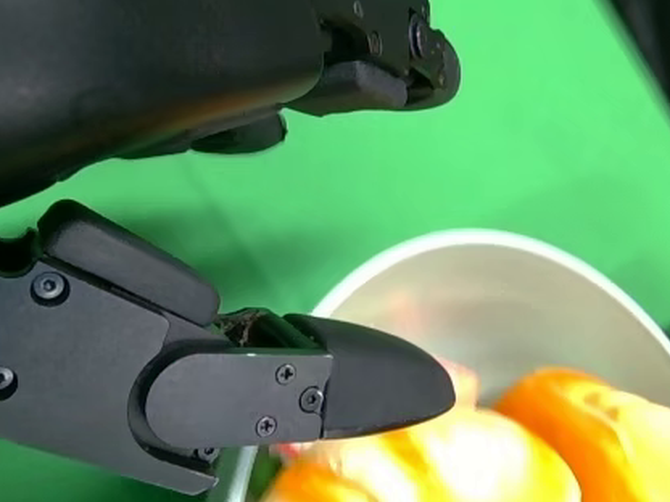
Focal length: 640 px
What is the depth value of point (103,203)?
24.5 centimeters.
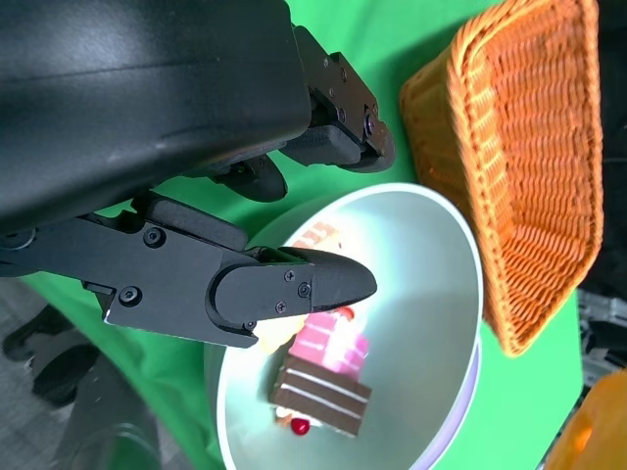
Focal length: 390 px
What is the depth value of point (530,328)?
37.6 centimeters.
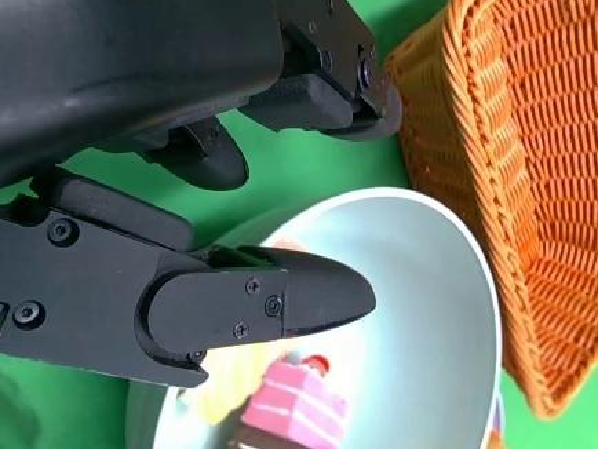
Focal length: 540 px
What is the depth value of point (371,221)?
26.9 centimeters.
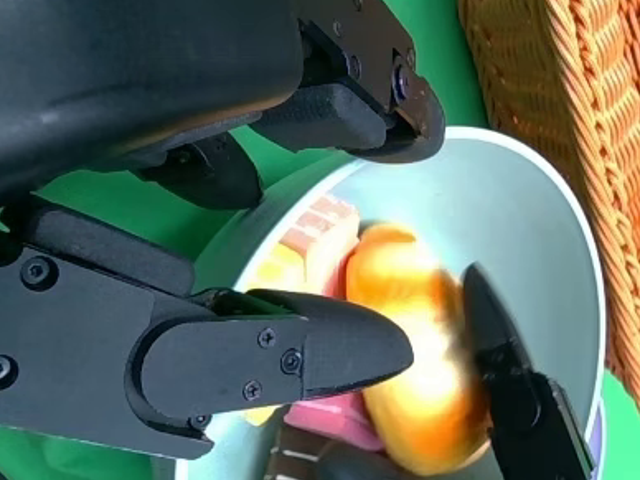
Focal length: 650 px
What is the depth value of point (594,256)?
26.9 centimeters.
